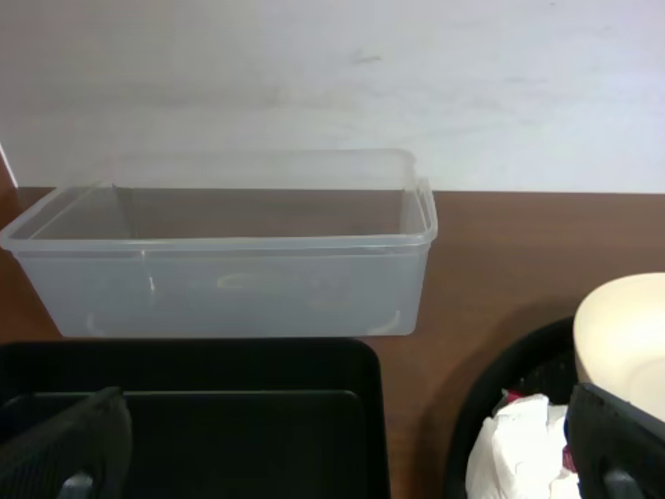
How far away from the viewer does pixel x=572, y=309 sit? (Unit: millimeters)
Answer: Pixel x=572, y=309 is at a depth of 384 mm.
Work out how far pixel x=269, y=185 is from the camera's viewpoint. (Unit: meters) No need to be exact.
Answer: In camera coordinates, pixel x=269, y=185 has a depth of 0.48 m.
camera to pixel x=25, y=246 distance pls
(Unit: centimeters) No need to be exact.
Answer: Pixel x=25, y=246 lies at roughly 31 cm from the camera.
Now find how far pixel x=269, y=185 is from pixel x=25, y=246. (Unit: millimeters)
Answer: Pixel x=25, y=246 and pixel x=269, y=185 are 227 mm apart.
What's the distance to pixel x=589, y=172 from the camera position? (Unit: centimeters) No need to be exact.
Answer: Relative to the camera, pixel x=589, y=172 sits at a depth of 58 cm.
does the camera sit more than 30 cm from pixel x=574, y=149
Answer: Yes
